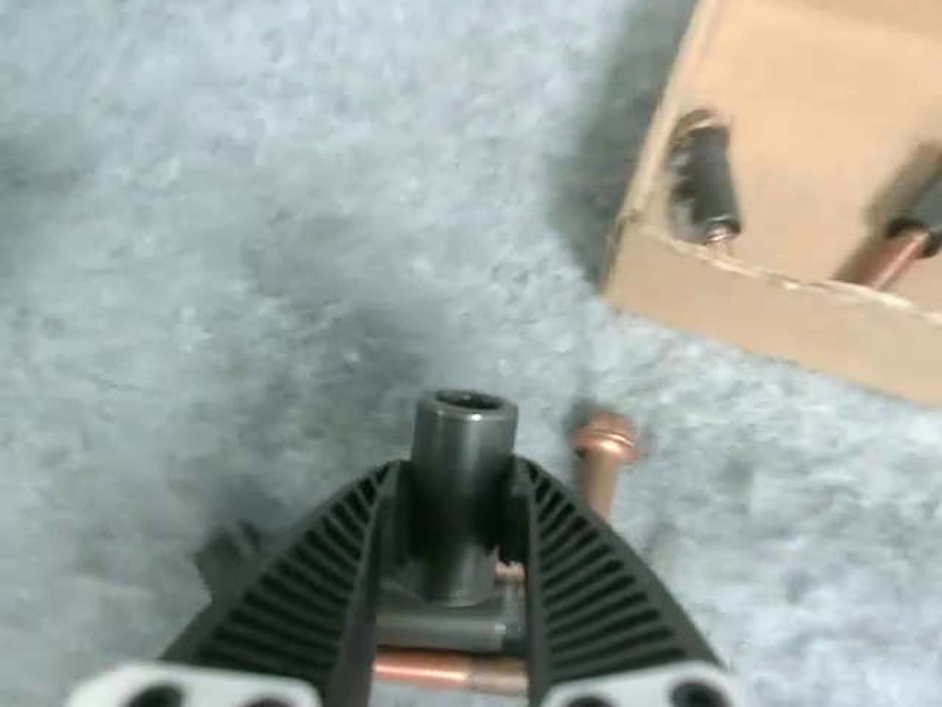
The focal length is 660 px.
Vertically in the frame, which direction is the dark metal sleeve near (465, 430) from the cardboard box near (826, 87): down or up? down
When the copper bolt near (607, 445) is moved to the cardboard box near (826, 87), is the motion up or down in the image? up
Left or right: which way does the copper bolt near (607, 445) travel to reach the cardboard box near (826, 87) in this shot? right
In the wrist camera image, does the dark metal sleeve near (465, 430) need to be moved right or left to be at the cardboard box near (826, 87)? right
